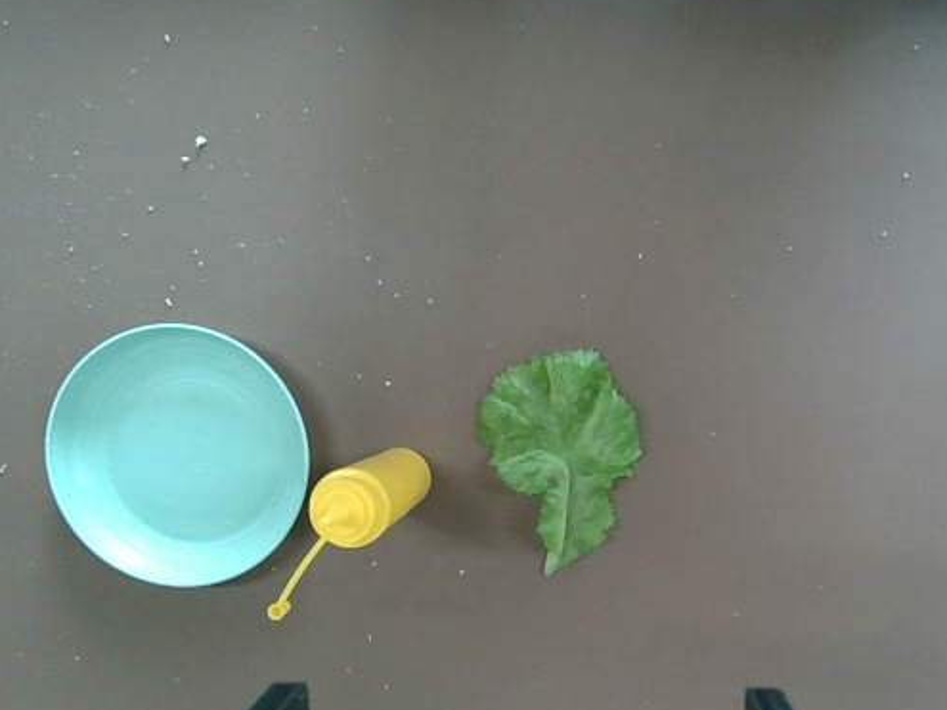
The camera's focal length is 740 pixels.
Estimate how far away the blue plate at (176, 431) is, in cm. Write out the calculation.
Physical size ~ 19.9 cm
Opposite edges: (176, 324), (176, 586)
Size in pixels = 586 - 324 = 262 px
Distance from the camera = focal length * physical size / size in pixels = 740 * 19.9 / 262 = 56.2 cm
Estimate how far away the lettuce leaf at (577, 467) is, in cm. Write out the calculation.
Physical size ~ 14.3 cm
Opposite edges: (525, 363), (608, 529)
Size in pixels = sqrt((608 - 525)**2 + (529 - 363)**2) = 186 px
Distance from the camera = focal length * physical size / size in pixels = 740 * 14.3 / 186 = 56.9 cm
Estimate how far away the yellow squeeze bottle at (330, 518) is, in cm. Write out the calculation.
Physical size ~ 4.0 cm
Opposite edges: (310, 493), (354, 546)
Size in pixels = sqrt((354 - 310)**2 + (546 - 493)**2) = 69 px
Distance from the camera = focal length * physical size / size in pixels = 740 * 4.0 / 69 = 42.9 cm
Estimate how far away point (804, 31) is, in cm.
54.8
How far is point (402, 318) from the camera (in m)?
0.567
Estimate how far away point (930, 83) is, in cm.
55.1
